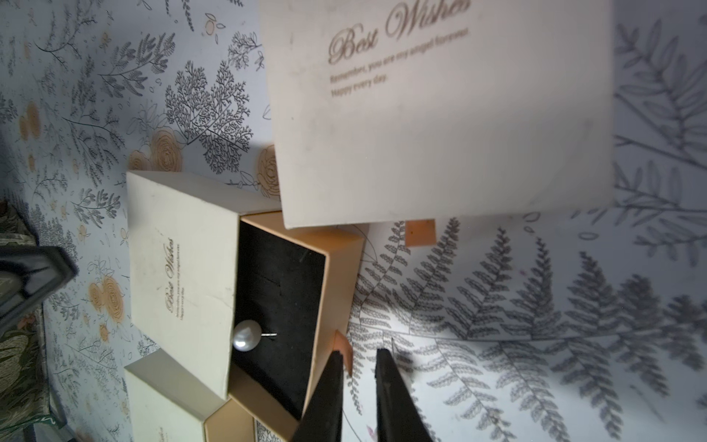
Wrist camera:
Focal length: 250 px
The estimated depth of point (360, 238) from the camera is 11.2 centimetres.
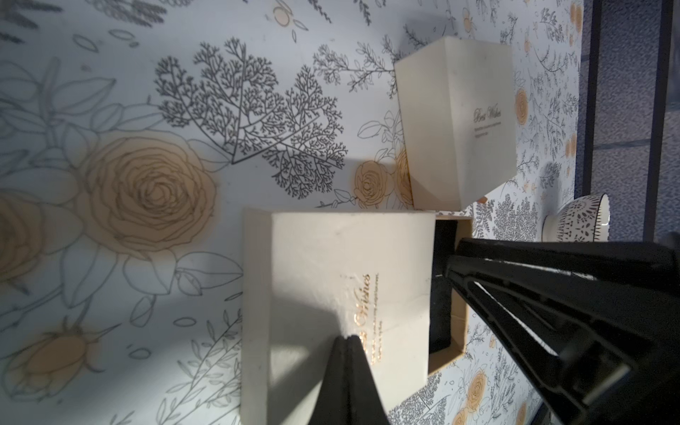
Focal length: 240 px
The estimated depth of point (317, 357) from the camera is 9.1 centimetres.
